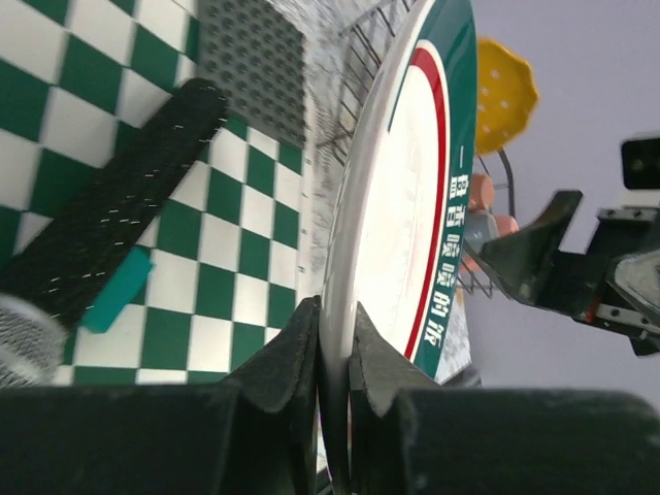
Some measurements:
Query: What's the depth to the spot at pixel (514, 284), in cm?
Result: 32.3 centimeters or so.
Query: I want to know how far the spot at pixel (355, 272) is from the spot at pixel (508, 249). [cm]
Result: That's roughly 24.8 centimeters.
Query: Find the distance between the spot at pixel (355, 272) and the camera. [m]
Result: The spot at pixel (355, 272) sits about 0.101 meters away.
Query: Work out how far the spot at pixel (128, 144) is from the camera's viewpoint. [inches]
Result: Its depth is about 9.9 inches.
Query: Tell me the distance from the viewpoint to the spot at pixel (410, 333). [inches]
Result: It's roughly 9.4 inches from the lens.
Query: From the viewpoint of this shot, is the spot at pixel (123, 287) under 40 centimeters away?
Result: Yep.
